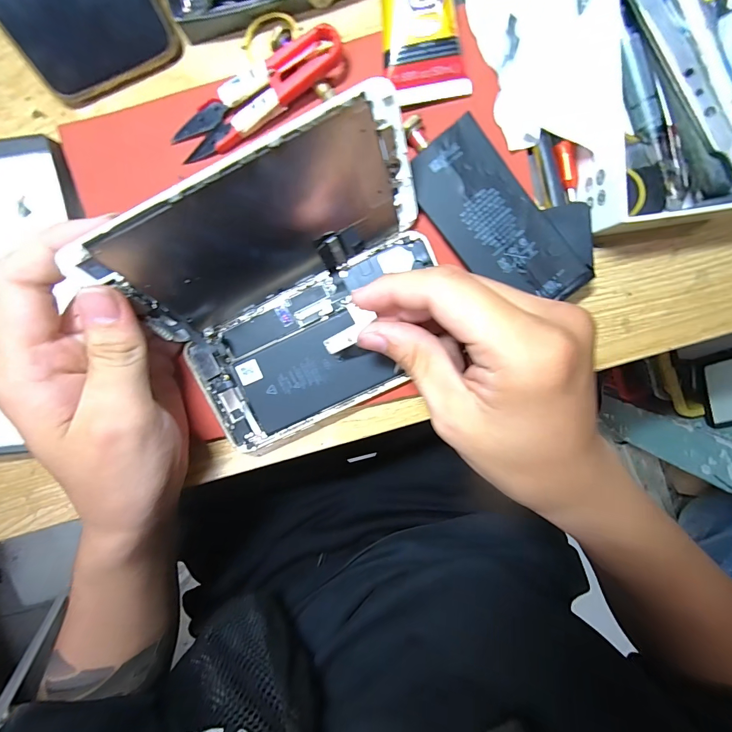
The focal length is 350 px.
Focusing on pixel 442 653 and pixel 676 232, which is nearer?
pixel 676 232

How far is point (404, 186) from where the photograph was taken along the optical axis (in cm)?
17.4

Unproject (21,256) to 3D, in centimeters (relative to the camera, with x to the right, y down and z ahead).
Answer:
(-13.7, -4.4, 14.1)

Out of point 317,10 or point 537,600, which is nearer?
point 317,10

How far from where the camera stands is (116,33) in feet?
0.60

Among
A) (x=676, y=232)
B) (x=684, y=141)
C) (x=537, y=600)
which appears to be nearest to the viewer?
(x=684, y=141)

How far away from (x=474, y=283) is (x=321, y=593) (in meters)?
0.30

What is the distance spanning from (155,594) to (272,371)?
179 millimetres

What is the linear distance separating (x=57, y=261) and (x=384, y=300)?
0.14 metres

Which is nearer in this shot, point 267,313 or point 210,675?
point 267,313

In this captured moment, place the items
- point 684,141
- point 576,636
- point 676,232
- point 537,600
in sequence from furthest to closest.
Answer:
point 537,600
point 576,636
point 676,232
point 684,141

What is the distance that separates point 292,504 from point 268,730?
0.658ft

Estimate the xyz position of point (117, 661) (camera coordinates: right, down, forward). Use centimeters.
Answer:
(-17.5, 20.8, 25.0)

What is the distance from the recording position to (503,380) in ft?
0.43

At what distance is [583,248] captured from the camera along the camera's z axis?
0.625ft

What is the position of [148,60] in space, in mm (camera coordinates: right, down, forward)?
(-119, -167, 194)

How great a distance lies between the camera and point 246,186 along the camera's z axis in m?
0.14

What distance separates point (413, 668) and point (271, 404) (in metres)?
0.22

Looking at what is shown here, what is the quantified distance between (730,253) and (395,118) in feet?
0.69

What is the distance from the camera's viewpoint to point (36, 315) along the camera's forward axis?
0.477 ft

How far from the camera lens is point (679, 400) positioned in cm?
55.9

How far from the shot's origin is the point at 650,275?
0.21m

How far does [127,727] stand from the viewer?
236 mm
